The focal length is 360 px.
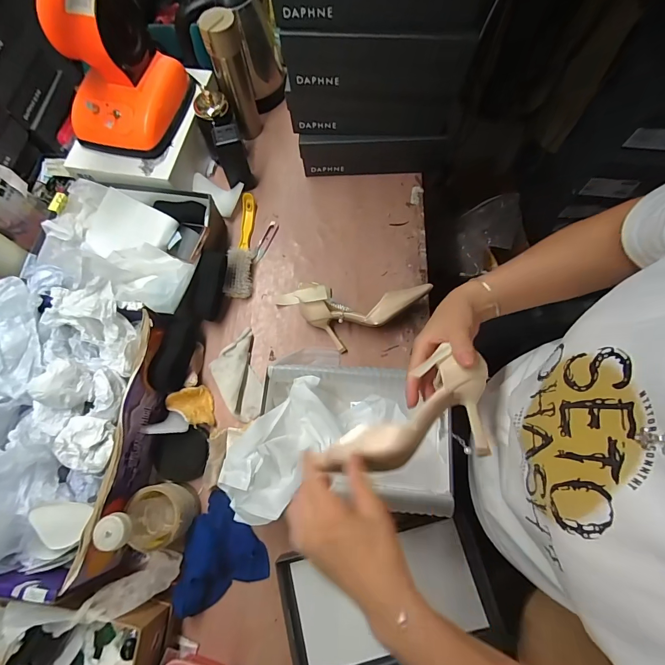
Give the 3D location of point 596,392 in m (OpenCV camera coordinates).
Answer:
(0.197, 0.045, 0.270)

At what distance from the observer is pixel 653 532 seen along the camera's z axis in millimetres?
207

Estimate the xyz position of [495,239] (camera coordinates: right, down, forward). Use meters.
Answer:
(0.484, -0.276, 1.077)

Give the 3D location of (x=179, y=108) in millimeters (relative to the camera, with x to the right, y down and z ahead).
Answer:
(-311, -457, 740)

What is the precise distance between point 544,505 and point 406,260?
1.755 feet

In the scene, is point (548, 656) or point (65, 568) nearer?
point (65, 568)

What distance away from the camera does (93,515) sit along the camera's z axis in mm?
484

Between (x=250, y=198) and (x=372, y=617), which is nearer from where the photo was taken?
(x=372, y=617)

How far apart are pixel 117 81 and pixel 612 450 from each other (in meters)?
0.883

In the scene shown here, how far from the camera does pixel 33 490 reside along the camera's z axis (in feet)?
1.634

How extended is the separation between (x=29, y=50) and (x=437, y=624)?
116.8cm

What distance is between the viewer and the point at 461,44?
55.6 cm

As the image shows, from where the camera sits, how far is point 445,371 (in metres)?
0.401

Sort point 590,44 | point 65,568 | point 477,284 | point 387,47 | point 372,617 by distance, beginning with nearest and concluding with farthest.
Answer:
point 372,617
point 477,284
point 65,568
point 387,47
point 590,44

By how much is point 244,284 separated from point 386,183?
1.269ft

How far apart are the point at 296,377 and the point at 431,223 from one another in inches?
29.38

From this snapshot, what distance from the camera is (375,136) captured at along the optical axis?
0.725m

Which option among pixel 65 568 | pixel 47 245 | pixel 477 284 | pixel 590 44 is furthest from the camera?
pixel 590 44

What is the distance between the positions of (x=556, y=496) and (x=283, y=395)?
1.480 feet

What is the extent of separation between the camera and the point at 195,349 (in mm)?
687

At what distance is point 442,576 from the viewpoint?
583 mm

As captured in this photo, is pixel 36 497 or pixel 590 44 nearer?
pixel 36 497

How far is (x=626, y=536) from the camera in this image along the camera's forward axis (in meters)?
0.218
